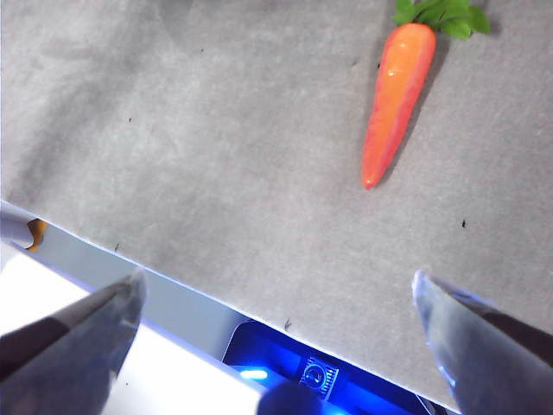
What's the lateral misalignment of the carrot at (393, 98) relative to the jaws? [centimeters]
Right 9.0 cm
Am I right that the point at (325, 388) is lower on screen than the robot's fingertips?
Yes
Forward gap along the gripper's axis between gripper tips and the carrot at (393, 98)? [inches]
Approximately 8.4 in
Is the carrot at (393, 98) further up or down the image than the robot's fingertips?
Up
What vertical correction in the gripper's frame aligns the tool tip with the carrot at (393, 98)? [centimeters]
Up 3.9 cm
